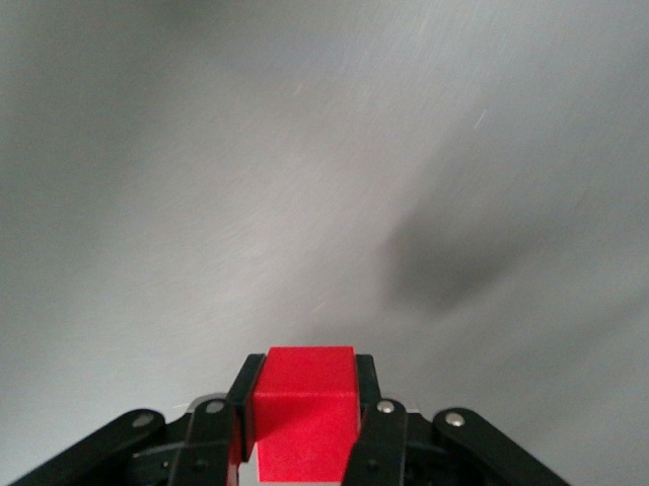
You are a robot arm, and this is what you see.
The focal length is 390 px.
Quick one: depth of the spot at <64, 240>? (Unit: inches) Approx. 10.4in
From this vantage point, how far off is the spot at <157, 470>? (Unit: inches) Approx. 4.1in
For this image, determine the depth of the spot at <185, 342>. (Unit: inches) Approx. 10.4in
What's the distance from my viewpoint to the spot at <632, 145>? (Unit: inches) Approx. 6.9in
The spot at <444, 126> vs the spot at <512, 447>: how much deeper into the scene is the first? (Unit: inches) Approx. 3.7in
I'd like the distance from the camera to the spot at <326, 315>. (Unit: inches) Approx. 9.2in
